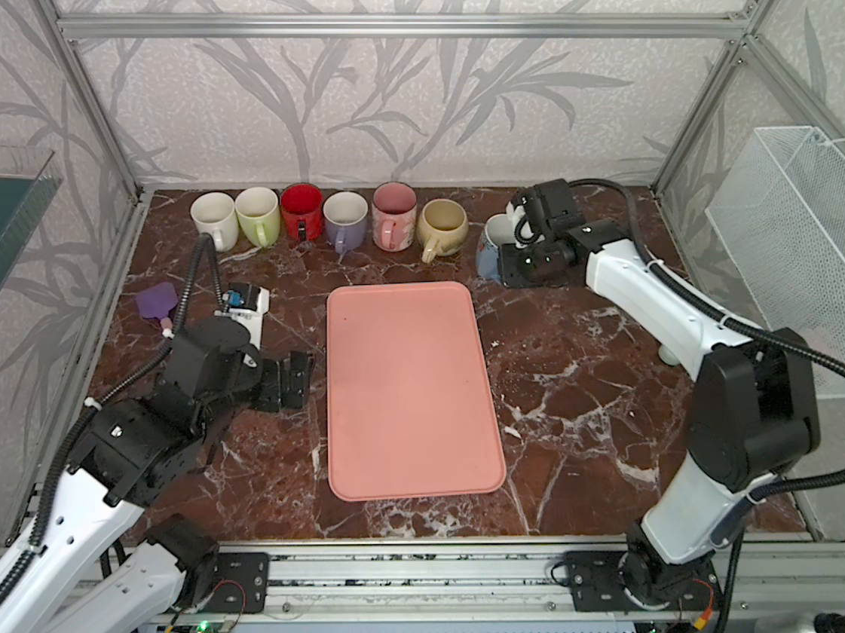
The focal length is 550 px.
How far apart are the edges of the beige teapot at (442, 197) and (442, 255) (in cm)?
11.5
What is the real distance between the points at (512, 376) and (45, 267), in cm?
83.4
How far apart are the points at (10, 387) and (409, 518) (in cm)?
65.3
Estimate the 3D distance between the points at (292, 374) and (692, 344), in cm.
41.3
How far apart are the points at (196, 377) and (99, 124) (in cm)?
79.3
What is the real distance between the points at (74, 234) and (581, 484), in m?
0.99
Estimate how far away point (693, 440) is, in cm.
51.7
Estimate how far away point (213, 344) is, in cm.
50.9
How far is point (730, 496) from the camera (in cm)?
52.8
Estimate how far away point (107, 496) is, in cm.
44.9
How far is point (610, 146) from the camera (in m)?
1.21
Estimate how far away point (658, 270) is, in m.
0.58
